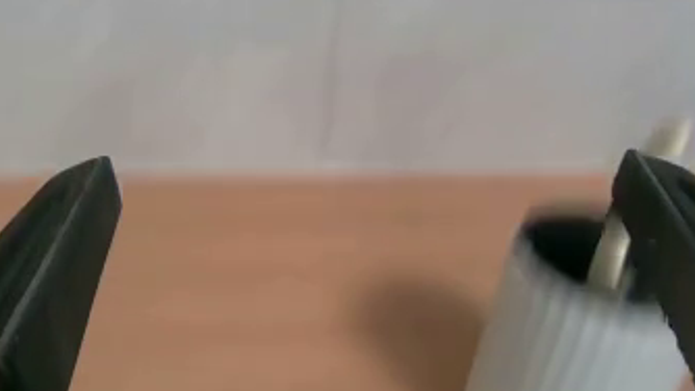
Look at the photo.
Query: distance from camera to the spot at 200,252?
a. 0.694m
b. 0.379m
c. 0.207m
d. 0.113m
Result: a
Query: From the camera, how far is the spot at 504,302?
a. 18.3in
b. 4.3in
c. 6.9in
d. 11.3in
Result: a
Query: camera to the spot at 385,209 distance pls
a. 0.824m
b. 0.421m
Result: a
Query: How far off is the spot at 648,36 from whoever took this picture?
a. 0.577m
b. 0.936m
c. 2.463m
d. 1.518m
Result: b
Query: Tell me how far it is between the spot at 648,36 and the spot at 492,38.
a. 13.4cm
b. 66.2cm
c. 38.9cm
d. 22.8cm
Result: d
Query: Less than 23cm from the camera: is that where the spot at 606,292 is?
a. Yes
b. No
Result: b
